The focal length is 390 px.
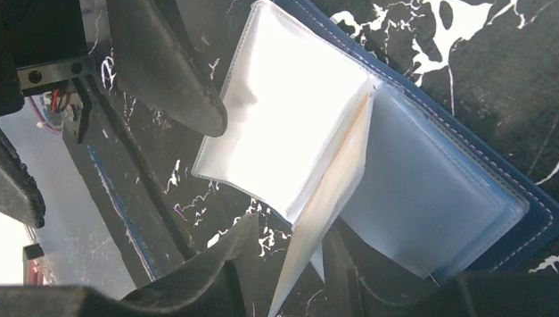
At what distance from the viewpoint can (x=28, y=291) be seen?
0.03m

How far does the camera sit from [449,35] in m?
0.14

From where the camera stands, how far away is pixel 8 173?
0.357 feet

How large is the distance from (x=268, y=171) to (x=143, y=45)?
3.23 inches

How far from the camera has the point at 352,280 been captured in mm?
82

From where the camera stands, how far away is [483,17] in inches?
5.07

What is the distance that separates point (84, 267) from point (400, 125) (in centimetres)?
56.1

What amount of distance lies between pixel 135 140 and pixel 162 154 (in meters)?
0.05

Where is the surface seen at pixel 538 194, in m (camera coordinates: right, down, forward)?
(0.087, 0.012, 0.125)

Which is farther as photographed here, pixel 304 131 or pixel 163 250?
pixel 163 250

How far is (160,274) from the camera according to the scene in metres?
0.37

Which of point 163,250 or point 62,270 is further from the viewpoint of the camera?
point 62,270

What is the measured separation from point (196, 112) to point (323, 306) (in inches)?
5.00

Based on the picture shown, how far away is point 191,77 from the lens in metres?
0.16

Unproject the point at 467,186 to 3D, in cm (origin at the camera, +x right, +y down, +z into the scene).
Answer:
(6.8, 1.0, 13.7)

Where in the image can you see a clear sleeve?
[321, 212]

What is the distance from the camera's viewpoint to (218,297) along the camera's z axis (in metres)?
0.08

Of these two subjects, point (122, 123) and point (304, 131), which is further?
point (122, 123)
